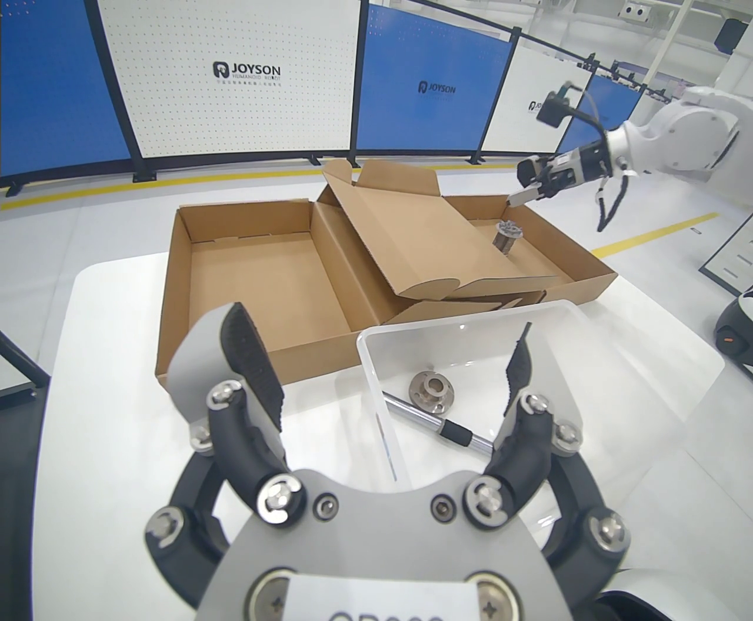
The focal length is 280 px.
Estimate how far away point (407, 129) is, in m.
2.117
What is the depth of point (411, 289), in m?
0.305
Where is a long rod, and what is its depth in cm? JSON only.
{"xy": [437, 427], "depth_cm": 32.4}
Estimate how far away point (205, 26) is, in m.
1.263
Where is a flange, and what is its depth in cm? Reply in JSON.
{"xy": [433, 389], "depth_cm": 34.7}
